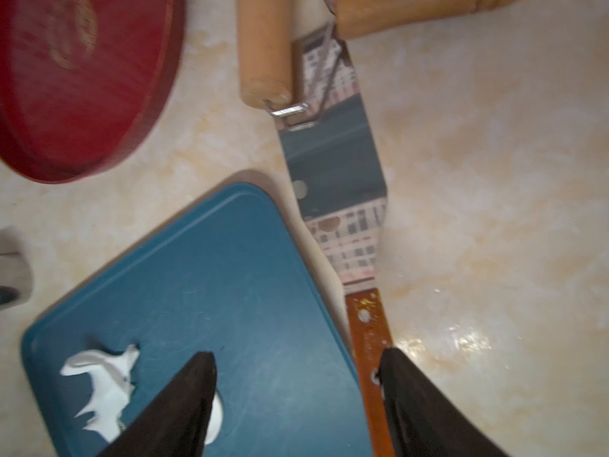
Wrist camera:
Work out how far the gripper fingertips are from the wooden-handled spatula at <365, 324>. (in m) About 0.071 m
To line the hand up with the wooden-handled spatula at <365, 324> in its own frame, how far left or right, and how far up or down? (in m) Right by 0.042 m, then down by 0.030 m
